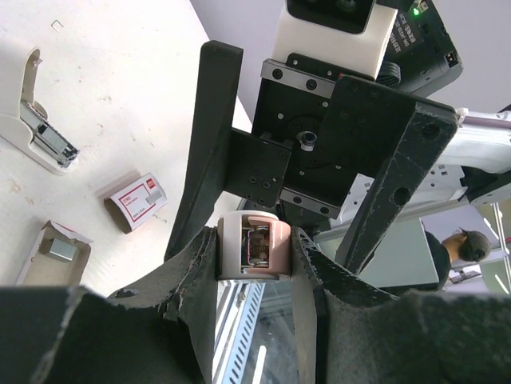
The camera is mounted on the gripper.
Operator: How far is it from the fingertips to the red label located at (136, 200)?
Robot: 0.200m from the fingertips.
